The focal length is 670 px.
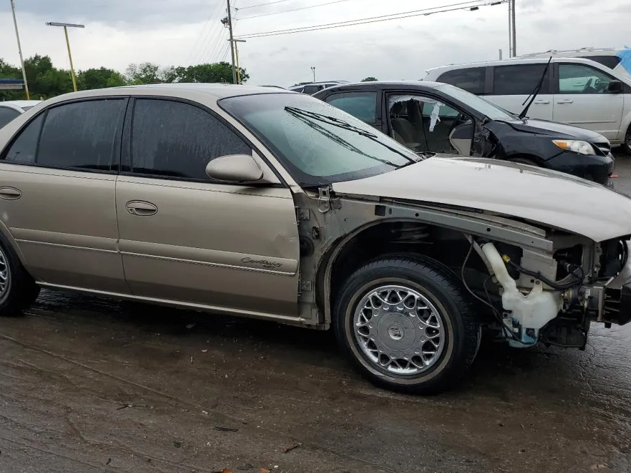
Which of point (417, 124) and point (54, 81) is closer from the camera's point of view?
point (417, 124)

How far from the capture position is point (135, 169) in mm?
4391

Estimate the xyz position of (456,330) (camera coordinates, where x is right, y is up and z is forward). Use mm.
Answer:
(743, -493, 3543)

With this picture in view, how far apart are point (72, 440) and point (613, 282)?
287 cm

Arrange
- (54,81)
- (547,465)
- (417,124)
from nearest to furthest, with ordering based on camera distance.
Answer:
(547,465) → (417,124) → (54,81)

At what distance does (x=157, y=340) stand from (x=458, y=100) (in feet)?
16.2

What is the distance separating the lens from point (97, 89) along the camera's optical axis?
197 inches

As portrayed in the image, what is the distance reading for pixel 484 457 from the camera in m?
3.13

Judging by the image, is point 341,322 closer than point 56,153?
Yes

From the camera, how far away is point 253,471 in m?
3.07

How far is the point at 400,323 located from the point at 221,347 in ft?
4.70

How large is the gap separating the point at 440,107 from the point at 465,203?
4965 millimetres

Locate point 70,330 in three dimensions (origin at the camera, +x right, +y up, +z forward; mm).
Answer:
(-1837, -704, 4967)

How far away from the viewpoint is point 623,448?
3.17m

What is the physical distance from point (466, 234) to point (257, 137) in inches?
54.7

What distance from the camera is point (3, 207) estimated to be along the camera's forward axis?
4.91 meters

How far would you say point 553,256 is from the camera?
345 centimetres

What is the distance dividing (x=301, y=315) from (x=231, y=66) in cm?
5602

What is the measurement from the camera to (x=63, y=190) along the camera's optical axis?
460 cm

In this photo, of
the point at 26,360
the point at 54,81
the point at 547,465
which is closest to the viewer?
the point at 547,465

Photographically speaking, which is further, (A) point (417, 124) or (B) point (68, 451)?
(A) point (417, 124)

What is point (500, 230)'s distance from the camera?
11.3 feet

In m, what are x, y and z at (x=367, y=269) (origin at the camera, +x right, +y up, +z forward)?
(0.29, -0.18, 3.75)
